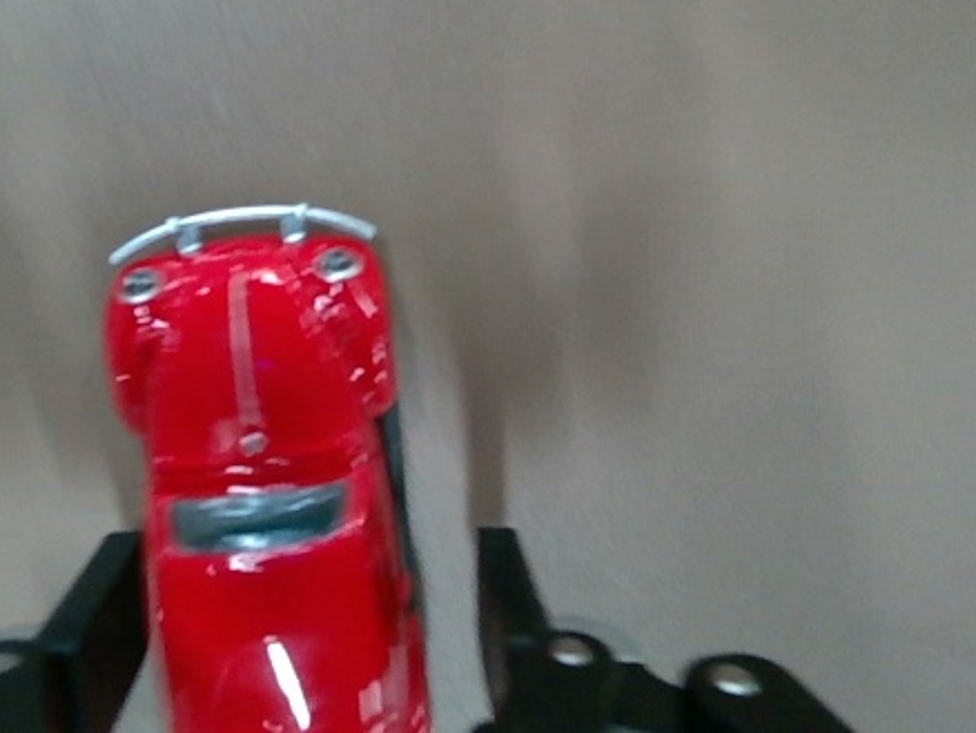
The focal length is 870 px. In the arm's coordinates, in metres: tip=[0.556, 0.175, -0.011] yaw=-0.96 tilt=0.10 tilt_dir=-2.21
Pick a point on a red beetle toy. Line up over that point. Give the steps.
Red beetle toy: pixel (250, 324)
Where the gripper would land: (313, 570)
Offset right in the picture ~ -0.007 m
Offset up in the picture ~ 0.056 m
Picture right, in the arm's axes = (cos(yaw), sin(yaw)) = (cos(-0.96), sin(-0.96)) = (0.574, -0.819)
Picture up, in the arm's axes = (-sin(yaw), cos(yaw)) = (0.819, 0.574)
Move = offset right * picture right + offset up * picture up = -0.007 * (0.574, -0.819) + 0.056 * (0.819, 0.574) = (0.042, 0.038) m
Goal = tip + move = (0.556, 0.175) + (0.042, 0.038) = (0.598, 0.213) m
Distance to move = sqrt(0.042**2 + 0.038**2) = 0.057 m
Already lined up (within 0.02 m)? 0.057 >= 0.02, so no
